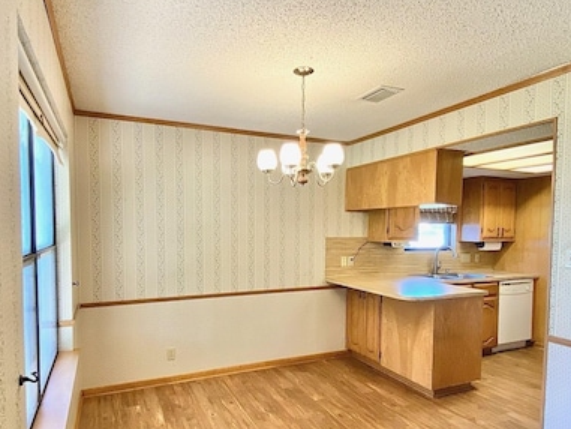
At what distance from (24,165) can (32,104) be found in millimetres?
254

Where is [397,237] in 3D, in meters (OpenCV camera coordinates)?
(1.12, 0.25, 3.81)

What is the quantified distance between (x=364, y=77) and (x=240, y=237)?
1.90 meters

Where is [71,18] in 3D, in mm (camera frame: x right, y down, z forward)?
(-981, -881, 1783)

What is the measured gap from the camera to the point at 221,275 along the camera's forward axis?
141 inches

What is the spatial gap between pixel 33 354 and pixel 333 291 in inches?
118

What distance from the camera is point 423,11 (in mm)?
1735

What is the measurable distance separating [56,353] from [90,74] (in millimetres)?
1794

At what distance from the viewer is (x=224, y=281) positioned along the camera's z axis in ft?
11.8

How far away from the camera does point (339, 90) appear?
2671 millimetres

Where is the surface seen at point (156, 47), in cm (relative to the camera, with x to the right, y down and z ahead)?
(-68, -86, 205)

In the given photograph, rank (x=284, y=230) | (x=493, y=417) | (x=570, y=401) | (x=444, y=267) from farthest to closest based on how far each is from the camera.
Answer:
(x=444, y=267), (x=284, y=230), (x=493, y=417), (x=570, y=401)

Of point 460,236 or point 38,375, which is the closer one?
point 38,375

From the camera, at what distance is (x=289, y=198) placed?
3.94 meters

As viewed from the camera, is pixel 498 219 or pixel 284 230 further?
pixel 498 219

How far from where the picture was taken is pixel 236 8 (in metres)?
1.71

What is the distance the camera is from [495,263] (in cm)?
528

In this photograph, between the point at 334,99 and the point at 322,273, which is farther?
the point at 322,273

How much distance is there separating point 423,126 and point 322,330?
226cm

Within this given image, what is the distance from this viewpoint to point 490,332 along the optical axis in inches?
167

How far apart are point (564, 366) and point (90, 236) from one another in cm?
345

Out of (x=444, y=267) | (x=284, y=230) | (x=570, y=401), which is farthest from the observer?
(x=444, y=267)

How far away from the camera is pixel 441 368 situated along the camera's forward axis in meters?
3.07
